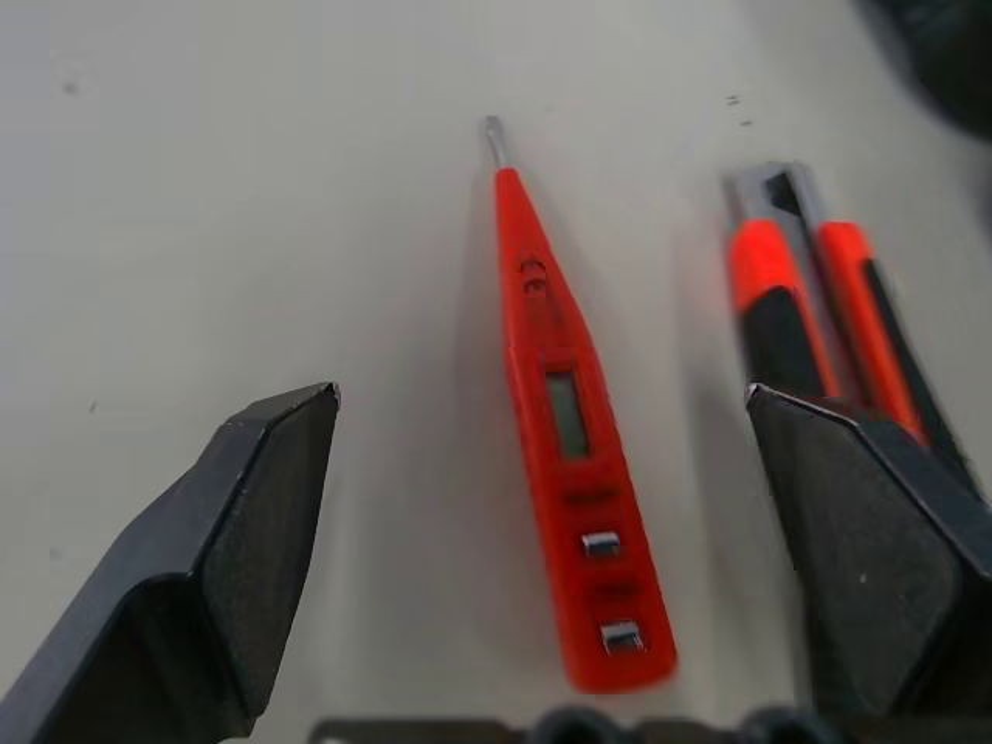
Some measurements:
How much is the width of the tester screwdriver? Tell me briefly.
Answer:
That'd be about 16 mm.
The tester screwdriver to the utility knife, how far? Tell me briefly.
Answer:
About 53 mm.
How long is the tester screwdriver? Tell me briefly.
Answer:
Roughly 97 mm at its longest.
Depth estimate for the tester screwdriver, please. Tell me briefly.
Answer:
Its depth is about 103 mm.
